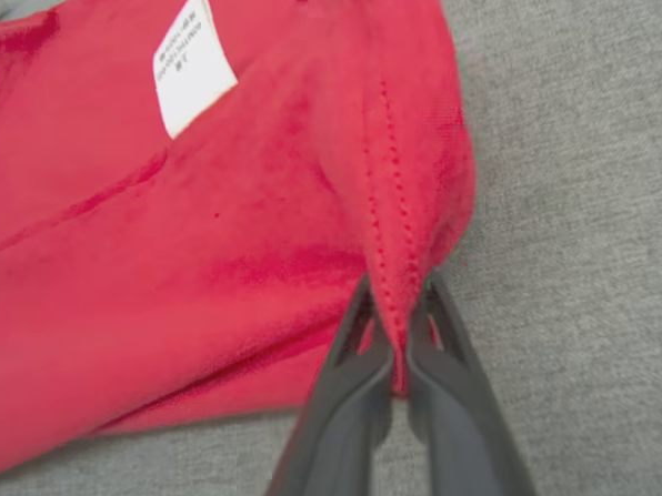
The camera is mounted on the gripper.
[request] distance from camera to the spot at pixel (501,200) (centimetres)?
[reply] about 13.0 cm
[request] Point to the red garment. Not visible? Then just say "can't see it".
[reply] (168,219)
